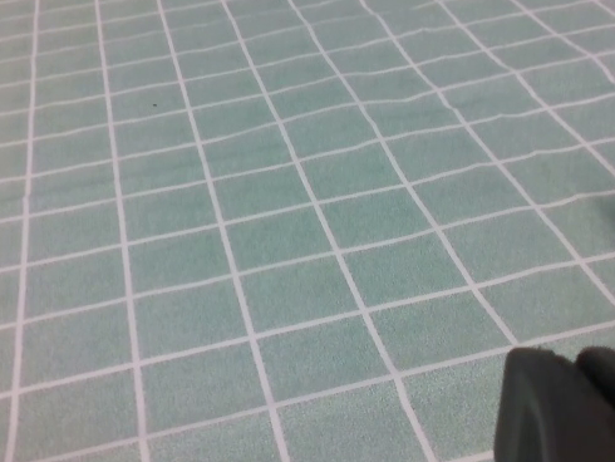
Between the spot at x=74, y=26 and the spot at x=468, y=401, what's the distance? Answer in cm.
Roughly 43.2 centimetres.
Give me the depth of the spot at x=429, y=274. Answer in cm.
It's about 32.7 centimetres away.
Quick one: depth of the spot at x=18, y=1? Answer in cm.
61.7 centimetres, roughly.
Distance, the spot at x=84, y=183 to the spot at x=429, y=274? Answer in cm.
approx 19.4 centimetres
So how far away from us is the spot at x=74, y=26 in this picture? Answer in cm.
Its depth is about 56.8 centimetres.
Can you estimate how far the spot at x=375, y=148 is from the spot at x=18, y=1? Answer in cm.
It comes to 37.4 centimetres.
